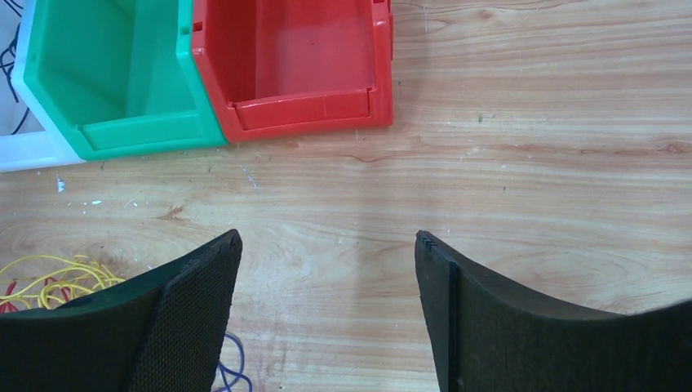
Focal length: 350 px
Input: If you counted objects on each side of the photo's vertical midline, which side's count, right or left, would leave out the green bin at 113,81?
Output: right
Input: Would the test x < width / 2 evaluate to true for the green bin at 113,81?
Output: yes
